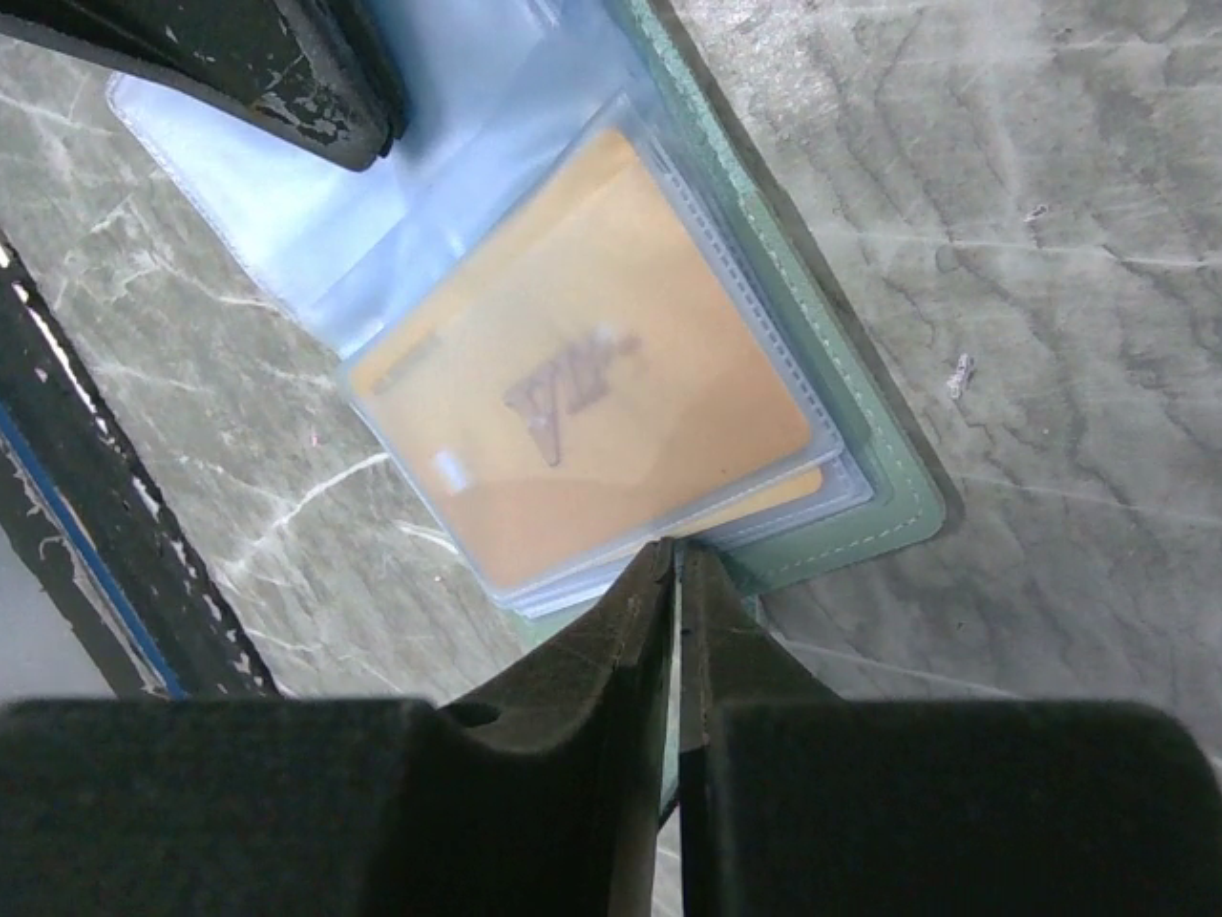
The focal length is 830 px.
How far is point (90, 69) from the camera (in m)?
0.184
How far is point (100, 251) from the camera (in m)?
0.213
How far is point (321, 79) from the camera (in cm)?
12.4
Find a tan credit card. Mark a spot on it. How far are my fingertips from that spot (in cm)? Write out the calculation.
Where the fingertips would meet: pixel (677, 559), depth: about 14.9 cm
Tan credit card: pixel (573, 396), depth: about 14.5 cm
Ahead = object depth - fingertip depth = 14.5 - 14.9 = -0.4 cm
Right of the fingertips: about -1.8 cm
Down from the fingertips: about -2.9 cm
Distance = sqrt(ahead^2 + right^2 + down^2) = sqrt((-0.4)^2 + (-1.8)^2 + (-2.9)^2) = 3.4 cm
